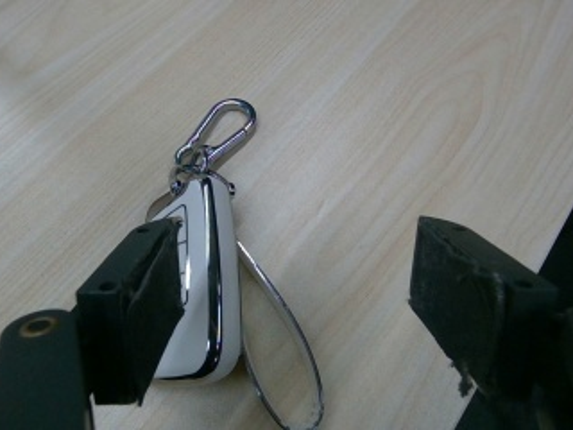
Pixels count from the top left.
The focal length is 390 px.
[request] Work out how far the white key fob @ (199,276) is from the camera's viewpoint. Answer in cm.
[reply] About 12.0 centimeters
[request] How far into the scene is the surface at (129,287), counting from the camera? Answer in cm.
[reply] About 6.9 centimeters
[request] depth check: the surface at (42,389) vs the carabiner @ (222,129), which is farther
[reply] The carabiner @ (222,129)
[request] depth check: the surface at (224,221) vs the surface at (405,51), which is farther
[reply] The surface at (405,51)
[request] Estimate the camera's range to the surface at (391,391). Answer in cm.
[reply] About 13.3 centimeters
